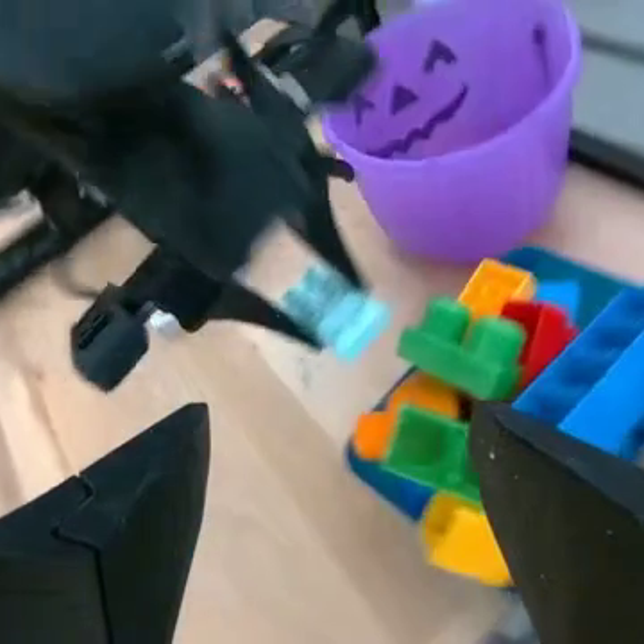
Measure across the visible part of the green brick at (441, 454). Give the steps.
Real size ~ 3.3 cm
Edge pixels: (429, 486), (454, 421)
Size in pixels = sqrt((454 - 429)**2 + (486 - 421)**2) = 70 px
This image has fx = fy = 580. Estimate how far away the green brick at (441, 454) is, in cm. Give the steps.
Distance = focal length * real size / size in pixels = 580 * 3.3 / 70 = 27.3 cm
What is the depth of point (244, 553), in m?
0.391
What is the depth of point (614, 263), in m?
0.414
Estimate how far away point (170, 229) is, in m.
0.211
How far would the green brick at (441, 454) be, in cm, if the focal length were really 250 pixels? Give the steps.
Distance = focal length * real size / size in pixels = 250 * 3.3 / 70 = 11.8 cm
